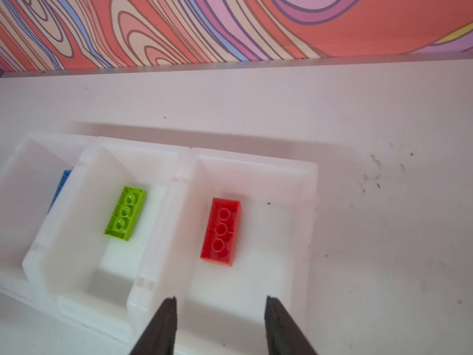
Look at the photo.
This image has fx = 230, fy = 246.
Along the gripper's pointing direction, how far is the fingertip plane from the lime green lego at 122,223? 17.4 cm
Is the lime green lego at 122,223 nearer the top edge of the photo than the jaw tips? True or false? true
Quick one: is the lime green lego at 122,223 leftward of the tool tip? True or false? true
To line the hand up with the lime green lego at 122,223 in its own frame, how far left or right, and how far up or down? left by 11.7 cm, then down by 8.8 cm
